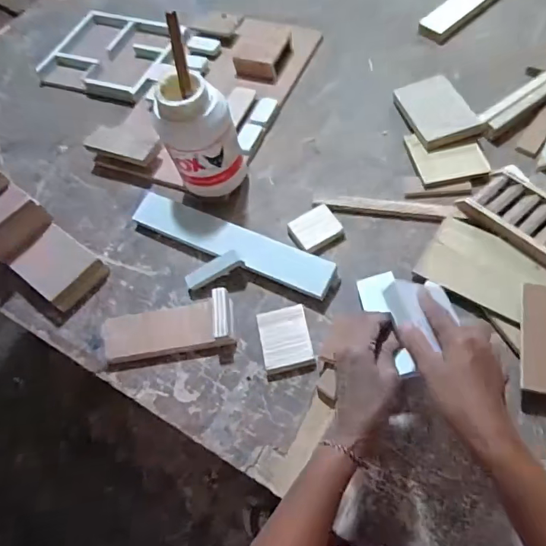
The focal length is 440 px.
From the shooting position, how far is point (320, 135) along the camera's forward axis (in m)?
0.72

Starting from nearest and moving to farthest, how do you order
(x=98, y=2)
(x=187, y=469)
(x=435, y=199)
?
(x=435, y=199), (x=98, y=2), (x=187, y=469)

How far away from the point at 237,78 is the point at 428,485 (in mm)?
716

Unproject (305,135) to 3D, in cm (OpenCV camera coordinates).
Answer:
(5.7, -22.8, 72.9)

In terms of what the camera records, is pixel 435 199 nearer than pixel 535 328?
No

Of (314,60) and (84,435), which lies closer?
(314,60)

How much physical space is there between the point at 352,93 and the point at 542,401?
0.57 meters

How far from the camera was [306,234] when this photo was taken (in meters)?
0.62

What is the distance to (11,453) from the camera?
5.240ft

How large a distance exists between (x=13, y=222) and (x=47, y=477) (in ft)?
3.87

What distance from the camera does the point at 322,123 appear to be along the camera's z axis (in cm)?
73.3

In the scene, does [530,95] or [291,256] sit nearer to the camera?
[291,256]

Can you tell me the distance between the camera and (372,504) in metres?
0.46

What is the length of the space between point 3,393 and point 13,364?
11.0cm

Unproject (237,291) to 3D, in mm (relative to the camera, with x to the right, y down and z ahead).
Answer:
(-44, 25, 604)

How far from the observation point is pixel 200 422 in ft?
1.75

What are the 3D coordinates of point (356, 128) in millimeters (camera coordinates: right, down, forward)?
(142, -240, 717)

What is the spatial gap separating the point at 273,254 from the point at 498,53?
0.60 metres

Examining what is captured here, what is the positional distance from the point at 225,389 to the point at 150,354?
111 mm

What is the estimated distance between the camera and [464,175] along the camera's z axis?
25.13 inches

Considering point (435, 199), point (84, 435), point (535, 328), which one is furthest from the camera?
point (84, 435)

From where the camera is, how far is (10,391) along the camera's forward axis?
1758 mm

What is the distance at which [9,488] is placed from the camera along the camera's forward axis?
1.54m
